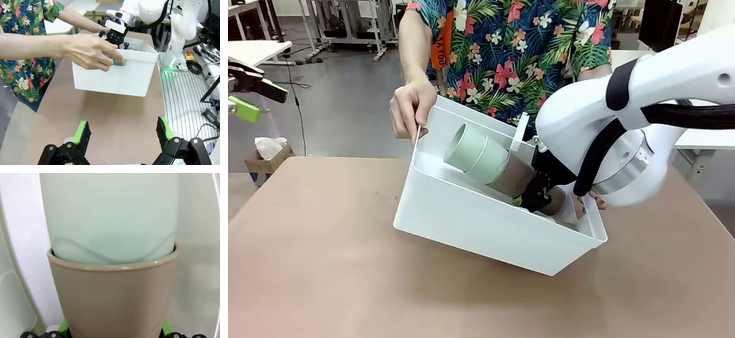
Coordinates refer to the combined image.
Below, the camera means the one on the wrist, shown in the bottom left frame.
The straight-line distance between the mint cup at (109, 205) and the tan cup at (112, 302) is 4cm.
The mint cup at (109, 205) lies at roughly 6cm from the camera.
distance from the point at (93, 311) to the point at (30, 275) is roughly 21cm
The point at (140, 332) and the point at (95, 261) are 5cm apart.
